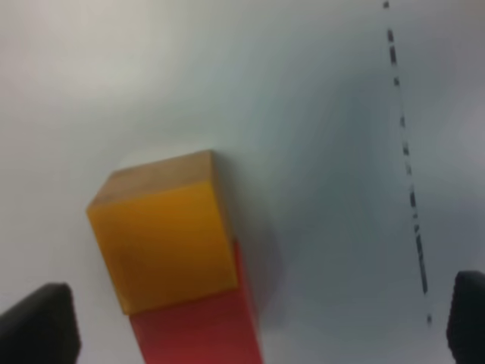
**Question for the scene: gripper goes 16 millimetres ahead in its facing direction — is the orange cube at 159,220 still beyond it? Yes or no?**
Yes

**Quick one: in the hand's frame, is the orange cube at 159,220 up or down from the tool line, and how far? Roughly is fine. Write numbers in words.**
Up by five millimetres

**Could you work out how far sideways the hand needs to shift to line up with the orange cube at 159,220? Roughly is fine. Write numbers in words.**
Left by twenty-nine millimetres

